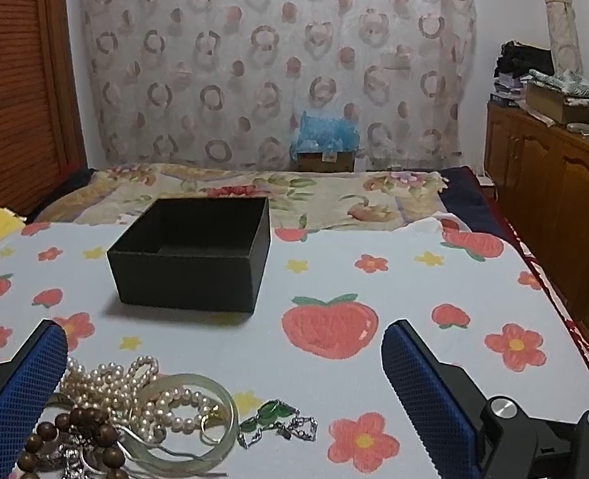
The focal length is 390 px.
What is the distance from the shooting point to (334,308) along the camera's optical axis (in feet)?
1.098

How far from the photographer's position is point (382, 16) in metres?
1.848

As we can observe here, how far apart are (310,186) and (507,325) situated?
1137 millimetres

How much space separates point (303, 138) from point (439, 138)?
79.0cm

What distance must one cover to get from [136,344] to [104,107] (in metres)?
2.295

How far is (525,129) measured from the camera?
162.7 centimetres

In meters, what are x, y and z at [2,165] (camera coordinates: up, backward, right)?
(0.225, -0.953, -0.903)

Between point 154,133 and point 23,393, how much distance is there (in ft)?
7.743

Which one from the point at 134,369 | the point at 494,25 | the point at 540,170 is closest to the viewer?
the point at 134,369

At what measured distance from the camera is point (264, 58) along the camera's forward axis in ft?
6.536

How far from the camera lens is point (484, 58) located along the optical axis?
6.235ft

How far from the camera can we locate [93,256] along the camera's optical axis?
0.416 meters

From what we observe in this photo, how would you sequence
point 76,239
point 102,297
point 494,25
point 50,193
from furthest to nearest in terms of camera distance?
point 494,25 → point 50,193 → point 76,239 → point 102,297

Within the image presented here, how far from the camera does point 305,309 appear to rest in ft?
1.097

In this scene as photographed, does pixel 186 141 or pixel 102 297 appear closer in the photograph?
pixel 102 297

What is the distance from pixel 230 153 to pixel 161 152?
1.418ft

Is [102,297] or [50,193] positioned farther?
[50,193]

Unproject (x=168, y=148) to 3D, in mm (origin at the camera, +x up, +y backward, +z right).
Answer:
(556, -2235, -755)

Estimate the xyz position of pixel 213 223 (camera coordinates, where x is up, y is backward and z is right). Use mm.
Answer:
(18, -423, -89)

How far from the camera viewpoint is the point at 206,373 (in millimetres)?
267

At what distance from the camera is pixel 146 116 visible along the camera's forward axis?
2146 mm

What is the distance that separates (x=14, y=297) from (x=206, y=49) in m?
1.997

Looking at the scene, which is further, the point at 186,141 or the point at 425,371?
the point at 186,141
